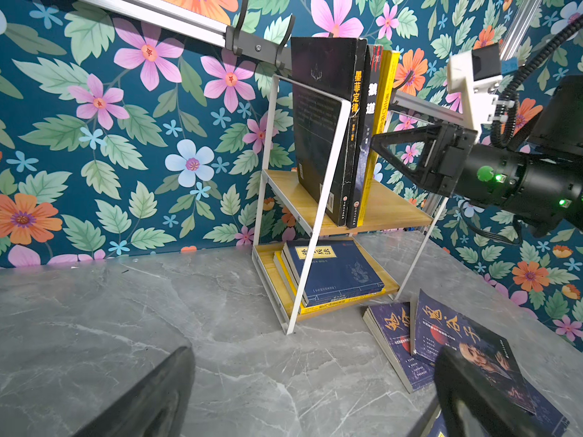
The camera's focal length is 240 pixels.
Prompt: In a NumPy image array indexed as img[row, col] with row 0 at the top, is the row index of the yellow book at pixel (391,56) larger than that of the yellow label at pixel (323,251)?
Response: no

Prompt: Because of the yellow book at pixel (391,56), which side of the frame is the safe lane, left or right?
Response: left

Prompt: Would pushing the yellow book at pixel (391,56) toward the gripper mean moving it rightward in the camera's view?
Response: no

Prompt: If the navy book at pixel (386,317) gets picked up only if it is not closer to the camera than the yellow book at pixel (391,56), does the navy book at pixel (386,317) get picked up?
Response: yes

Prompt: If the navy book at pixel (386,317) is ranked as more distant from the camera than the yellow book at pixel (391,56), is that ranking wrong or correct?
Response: correct

